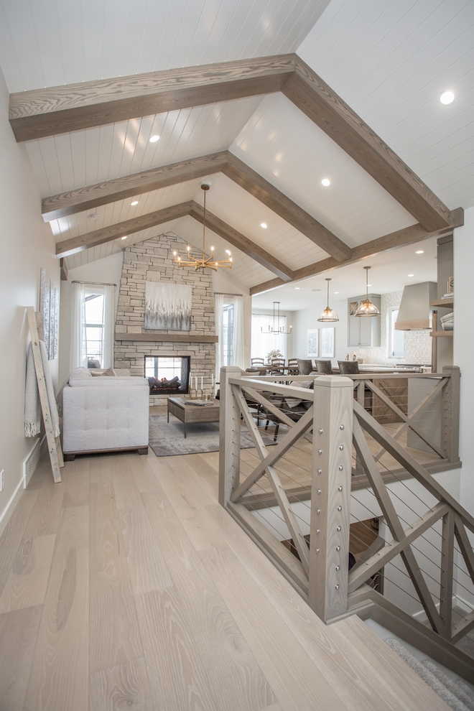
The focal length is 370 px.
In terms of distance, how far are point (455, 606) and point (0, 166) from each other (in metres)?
5.47

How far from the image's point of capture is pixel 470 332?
3820 mm

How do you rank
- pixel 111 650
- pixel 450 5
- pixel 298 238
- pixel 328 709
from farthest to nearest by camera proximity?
pixel 298 238, pixel 450 5, pixel 111 650, pixel 328 709

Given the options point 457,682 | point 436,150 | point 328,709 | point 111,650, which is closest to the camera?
point 328,709

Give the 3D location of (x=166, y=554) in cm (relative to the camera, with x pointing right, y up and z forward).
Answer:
(-38, -108, 198)

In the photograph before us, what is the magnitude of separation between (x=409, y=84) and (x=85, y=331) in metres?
6.56

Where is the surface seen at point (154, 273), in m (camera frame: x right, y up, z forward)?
(-1.83, 1.82, 8.06)

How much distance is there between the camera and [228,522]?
2.37 meters

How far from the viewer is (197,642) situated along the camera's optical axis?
138cm

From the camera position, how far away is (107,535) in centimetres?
219

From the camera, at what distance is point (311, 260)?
260 inches

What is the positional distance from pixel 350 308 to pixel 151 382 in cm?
552

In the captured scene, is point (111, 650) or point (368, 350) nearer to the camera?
point (111, 650)

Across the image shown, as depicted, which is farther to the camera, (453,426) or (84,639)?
(453,426)

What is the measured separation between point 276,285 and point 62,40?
6.17 metres

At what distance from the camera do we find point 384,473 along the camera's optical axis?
3496 millimetres

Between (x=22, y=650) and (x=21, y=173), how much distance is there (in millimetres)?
2924

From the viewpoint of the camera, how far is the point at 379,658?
1.32 m

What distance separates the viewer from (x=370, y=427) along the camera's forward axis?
5.42 feet

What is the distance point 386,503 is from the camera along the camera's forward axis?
1.74 m

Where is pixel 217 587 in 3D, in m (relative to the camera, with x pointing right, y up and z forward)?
(-0.09, -1.09, 1.71)

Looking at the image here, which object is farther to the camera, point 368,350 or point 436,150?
point 368,350

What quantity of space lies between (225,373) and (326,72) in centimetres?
293
